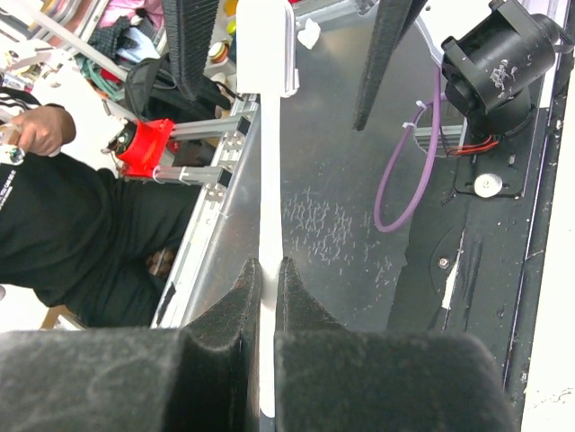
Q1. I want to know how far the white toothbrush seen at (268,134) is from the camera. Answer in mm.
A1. 115 millimetres

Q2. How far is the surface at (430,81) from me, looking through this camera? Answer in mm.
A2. 494 millimetres

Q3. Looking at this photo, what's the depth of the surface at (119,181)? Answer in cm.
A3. 103.6 centimetres

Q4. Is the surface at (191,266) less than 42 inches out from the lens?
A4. yes

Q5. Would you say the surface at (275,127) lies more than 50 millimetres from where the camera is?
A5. yes

